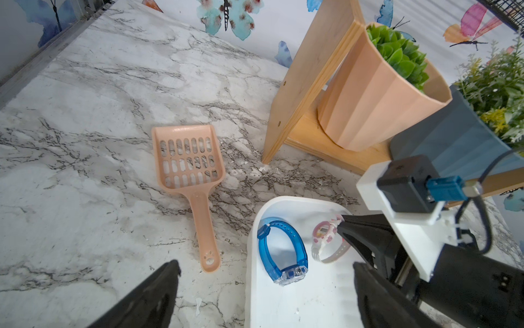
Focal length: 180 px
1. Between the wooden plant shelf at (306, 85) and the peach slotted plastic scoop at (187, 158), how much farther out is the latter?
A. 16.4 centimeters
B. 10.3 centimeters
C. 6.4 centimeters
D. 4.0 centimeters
C
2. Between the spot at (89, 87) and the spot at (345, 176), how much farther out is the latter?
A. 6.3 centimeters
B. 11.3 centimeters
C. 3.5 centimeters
B
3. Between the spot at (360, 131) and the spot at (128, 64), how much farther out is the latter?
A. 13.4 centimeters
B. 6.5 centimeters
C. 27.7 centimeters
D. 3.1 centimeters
B
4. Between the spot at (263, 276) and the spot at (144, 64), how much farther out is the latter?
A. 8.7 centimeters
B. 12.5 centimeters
A
